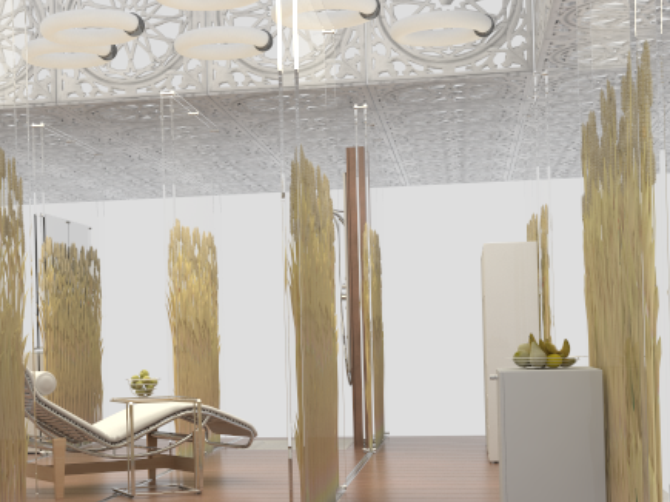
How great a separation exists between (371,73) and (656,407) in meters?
6.77

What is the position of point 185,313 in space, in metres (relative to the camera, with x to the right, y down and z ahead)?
(-1.05, 0.44, 9.59)

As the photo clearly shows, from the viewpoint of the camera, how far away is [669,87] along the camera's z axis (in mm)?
11366

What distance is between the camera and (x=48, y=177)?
1062 cm

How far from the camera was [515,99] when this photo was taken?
11.6 m

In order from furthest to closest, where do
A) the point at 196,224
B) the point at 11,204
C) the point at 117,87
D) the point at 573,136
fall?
the point at 573,136 → the point at 117,87 → the point at 196,224 → the point at 11,204

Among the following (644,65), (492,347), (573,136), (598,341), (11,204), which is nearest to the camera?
(644,65)

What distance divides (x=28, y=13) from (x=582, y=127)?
6398 mm

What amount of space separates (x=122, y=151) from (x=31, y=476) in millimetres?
7949

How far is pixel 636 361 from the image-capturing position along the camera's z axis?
13.5ft

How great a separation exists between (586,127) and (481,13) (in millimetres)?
5155

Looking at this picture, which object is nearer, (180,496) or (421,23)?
(180,496)

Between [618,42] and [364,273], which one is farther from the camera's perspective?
[364,273]

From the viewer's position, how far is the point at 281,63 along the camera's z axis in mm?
6015

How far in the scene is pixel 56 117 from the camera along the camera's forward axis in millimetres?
11471

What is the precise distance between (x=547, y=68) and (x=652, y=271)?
646cm

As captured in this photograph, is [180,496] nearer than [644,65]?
No

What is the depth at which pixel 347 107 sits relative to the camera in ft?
38.1

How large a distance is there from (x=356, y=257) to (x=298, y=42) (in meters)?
5.19

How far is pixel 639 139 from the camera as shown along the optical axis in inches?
170

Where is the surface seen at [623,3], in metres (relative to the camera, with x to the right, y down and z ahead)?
(0.85, -0.73, 4.28)

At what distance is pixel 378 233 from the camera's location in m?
11.3

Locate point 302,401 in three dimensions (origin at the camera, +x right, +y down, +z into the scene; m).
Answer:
(-0.14, 0.66, 5.98)
